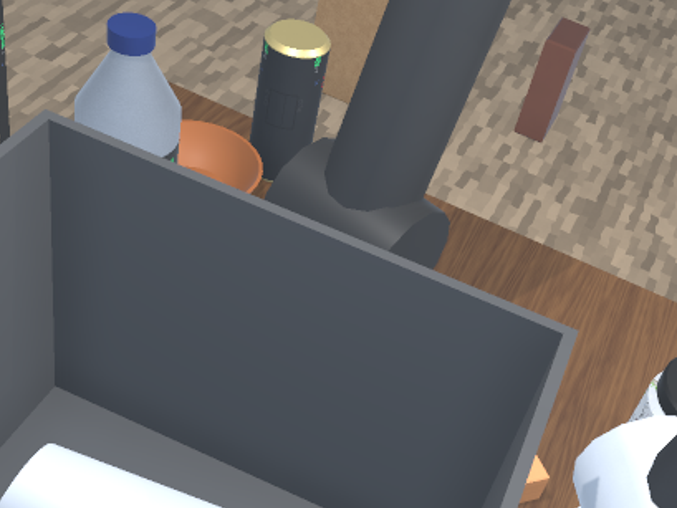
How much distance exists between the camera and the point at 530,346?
50.8 cm

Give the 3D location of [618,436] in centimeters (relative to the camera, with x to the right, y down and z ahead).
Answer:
(16.1, 10.5, 58.3)

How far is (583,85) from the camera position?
7.750ft

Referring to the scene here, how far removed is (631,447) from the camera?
57.3cm

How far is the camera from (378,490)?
0.623 meters

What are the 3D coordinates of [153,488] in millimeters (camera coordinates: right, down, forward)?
(-91, 115, 506)

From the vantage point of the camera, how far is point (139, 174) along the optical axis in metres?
0.545

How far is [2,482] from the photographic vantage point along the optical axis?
0.632m

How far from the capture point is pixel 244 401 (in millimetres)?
623

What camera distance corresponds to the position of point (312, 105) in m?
0.844

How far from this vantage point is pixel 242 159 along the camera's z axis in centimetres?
87.5
